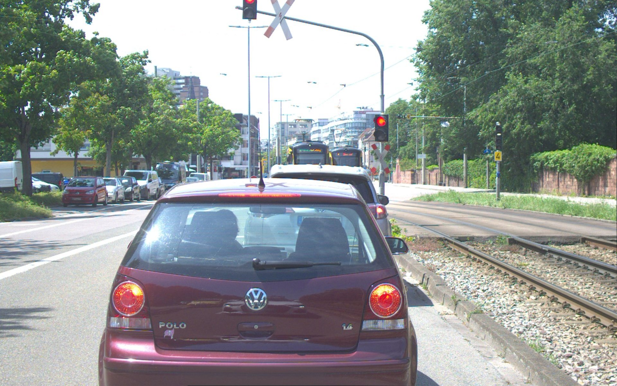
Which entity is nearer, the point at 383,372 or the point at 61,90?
the point at 383,372

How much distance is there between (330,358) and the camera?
17.0ft

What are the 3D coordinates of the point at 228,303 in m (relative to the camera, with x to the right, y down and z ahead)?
(-0.37, 0.54, 5.23)

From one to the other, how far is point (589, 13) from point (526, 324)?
188ft

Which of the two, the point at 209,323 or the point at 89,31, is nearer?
the point at 209,323

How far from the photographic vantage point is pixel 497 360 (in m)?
9.35

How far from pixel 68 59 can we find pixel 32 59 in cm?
336

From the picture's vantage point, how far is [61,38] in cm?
5008

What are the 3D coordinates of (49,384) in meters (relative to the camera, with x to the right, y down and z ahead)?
(-1.84, 1.38, 7.87)

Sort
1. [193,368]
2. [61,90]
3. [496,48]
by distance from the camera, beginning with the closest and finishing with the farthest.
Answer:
[193,368] → [61,90] → [496,48]

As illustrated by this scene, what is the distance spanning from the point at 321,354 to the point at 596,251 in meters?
17.2

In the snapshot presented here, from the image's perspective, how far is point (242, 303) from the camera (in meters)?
5.12

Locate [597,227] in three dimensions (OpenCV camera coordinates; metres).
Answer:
(7.34, 0.97, 27.79)

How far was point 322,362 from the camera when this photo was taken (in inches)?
203

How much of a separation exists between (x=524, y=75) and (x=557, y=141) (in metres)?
5.72

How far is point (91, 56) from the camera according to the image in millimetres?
48755

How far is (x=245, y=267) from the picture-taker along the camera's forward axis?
5.82 metres

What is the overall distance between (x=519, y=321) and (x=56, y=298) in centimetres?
548

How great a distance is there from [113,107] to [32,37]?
1329cm

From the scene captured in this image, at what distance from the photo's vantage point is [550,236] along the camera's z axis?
79.6 feet

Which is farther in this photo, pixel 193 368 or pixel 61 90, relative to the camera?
pixel 61 90

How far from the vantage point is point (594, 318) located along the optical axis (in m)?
11.8

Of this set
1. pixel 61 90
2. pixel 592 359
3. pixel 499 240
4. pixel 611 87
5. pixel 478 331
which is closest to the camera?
pixel 592 359
